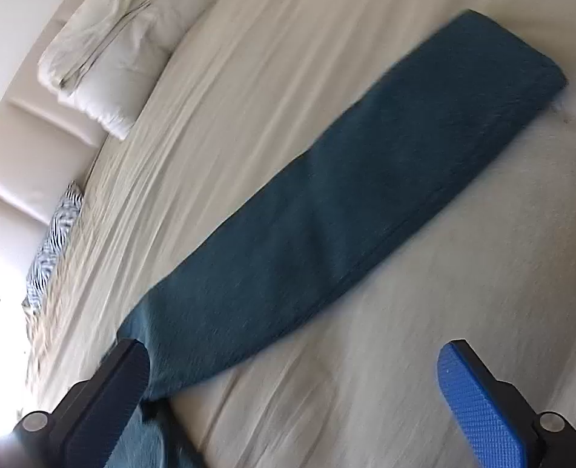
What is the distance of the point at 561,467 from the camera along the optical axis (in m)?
0.05

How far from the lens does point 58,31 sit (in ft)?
4.49

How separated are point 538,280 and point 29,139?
1937 millimetres

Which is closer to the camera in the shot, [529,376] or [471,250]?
[529,376]

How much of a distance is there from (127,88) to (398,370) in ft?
4.00

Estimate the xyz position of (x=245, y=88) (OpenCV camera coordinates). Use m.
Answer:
(-0.049, -0.167, 0.405)

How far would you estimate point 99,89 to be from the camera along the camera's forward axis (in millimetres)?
1044

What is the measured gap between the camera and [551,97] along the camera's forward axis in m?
0.13

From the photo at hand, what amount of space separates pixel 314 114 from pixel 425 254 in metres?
0.15

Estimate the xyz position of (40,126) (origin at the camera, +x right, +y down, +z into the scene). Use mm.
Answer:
(-1179, -514, 1451)

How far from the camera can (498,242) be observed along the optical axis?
131mm

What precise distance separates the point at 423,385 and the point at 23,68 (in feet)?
6.56

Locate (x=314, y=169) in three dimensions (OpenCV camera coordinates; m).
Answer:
(0.016, -0.040, 0.229)

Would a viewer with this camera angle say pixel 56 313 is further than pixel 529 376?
Yes

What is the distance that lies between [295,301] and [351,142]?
97 mm

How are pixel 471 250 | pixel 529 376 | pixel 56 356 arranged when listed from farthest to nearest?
pixel 56 356
pixel 471 250
pixel 529 376

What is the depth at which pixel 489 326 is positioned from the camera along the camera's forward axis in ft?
0.40

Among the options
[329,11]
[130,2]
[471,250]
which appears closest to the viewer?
[471,250]

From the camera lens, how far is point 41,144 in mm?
1474

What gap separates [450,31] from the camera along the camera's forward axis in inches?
7.26

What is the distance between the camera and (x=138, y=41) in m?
1.03

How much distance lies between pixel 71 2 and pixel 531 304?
2.08 meters

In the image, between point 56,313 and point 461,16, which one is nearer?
point 461,16
